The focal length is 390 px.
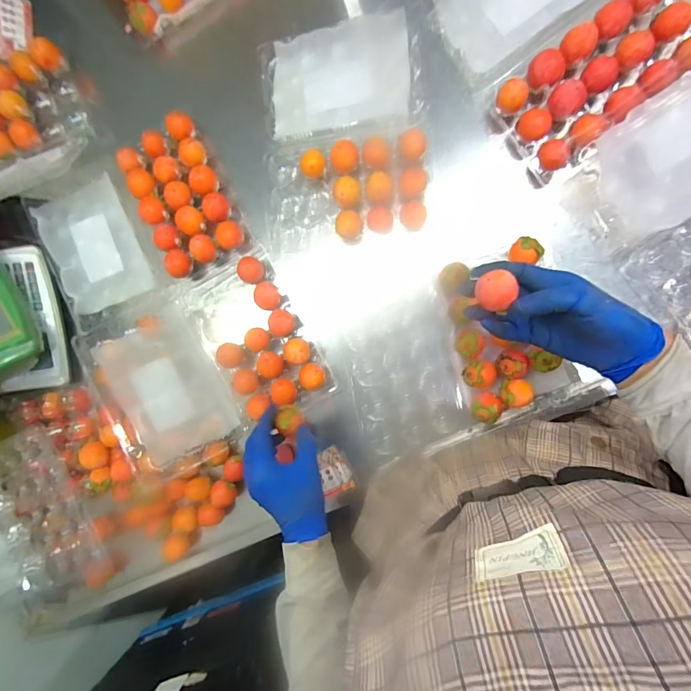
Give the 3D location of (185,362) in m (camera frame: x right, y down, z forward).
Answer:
(-0.239, 0.028, 0.568)

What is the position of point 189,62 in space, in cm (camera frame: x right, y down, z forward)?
(-25.3, -45.2, 64.2)

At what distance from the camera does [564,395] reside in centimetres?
49.7

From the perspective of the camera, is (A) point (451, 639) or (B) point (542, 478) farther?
(B) point (542, 478)

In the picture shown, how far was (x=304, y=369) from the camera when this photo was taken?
539mm

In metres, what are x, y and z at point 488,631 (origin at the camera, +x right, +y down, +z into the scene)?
(0.076, 0.153, 0.200)

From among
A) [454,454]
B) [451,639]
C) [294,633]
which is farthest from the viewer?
[454,454]

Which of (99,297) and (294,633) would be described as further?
(99,297)

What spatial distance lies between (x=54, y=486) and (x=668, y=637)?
0.714 meters

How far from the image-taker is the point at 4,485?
0.566m

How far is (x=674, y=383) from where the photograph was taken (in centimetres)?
33.9

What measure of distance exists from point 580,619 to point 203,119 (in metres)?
0.772

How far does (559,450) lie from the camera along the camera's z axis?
0.412 m

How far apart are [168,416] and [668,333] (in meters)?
0.672

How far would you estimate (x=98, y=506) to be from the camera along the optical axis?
583mm

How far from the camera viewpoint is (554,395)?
1.643ft

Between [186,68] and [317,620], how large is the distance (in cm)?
80.8

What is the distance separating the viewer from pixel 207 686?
53.2 centimetres

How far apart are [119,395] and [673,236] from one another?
0.758 m

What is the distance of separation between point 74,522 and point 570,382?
2.426 ft

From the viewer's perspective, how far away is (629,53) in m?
0.485

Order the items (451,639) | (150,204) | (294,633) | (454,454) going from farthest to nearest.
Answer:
1. (150,204)
2. (454,454)
3. (294,633)
4. (451,639)

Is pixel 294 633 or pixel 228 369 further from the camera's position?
pixel 228 369
